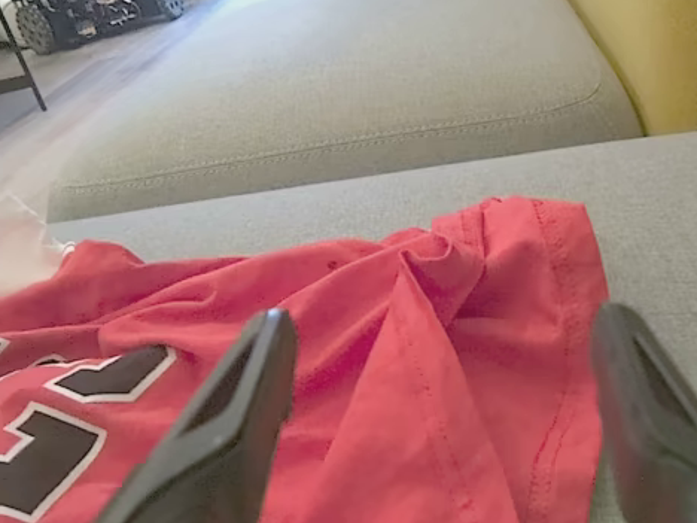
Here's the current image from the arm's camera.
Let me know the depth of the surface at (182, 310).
About 29.6 centimeters.
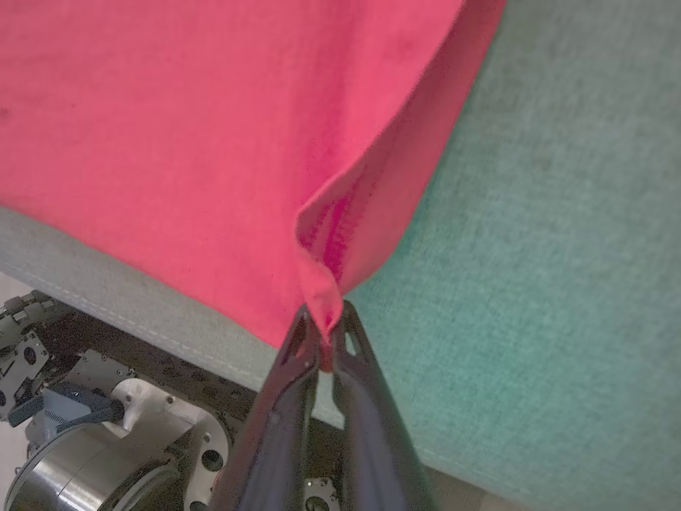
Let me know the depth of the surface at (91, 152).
About 14.8 centimeters.
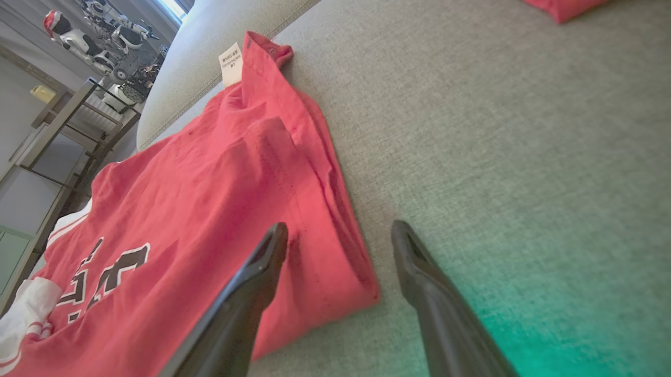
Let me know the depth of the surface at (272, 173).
About 12.0 centimeters.
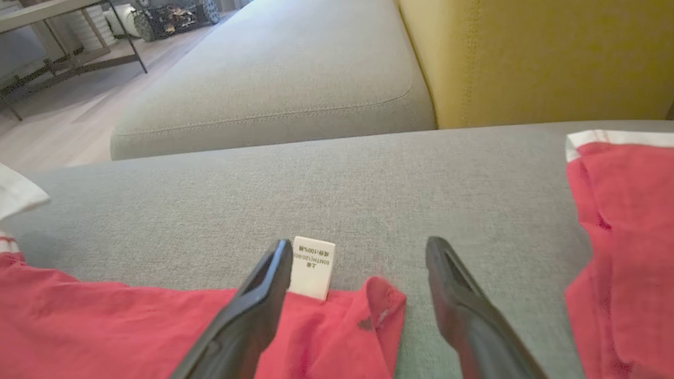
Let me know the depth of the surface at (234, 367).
About 6.6 centimeters.
